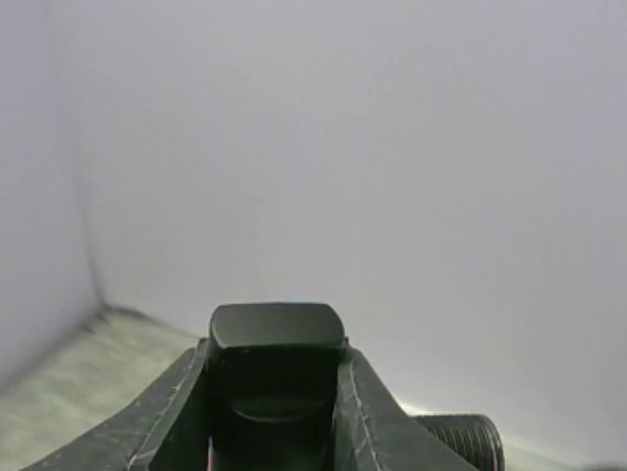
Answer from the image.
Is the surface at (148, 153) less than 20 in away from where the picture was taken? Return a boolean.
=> False
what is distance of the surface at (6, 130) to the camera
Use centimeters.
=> 80.4 cm
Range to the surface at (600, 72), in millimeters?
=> 586 mm
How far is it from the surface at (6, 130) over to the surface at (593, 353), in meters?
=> 0.681 m
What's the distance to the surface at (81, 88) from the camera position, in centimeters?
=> 85.8 cm
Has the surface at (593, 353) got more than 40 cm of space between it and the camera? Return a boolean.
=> True
